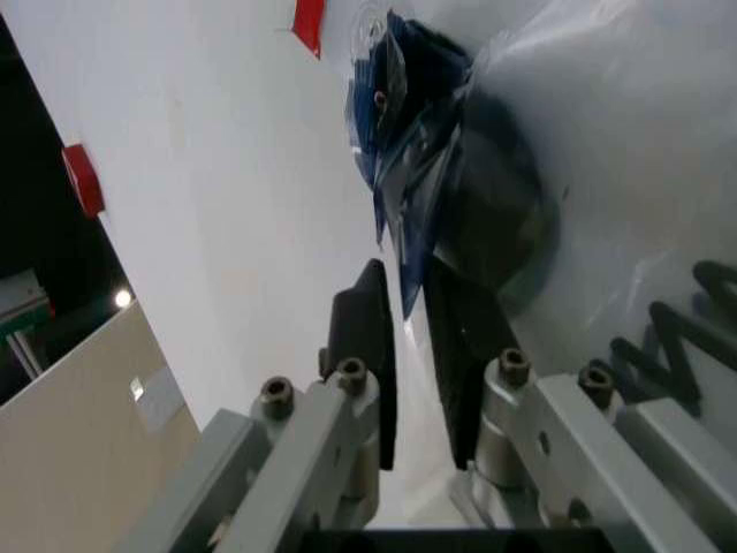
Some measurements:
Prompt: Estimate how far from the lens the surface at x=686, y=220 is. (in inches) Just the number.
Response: 4.2

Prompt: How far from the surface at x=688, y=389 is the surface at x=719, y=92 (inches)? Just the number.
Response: 2.6

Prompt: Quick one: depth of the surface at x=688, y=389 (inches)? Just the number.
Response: 4.5

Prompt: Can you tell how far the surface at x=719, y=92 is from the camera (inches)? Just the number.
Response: 3.8

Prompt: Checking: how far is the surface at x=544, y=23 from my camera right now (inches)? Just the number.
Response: 4.8

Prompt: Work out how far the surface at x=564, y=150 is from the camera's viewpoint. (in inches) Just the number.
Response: 4.9

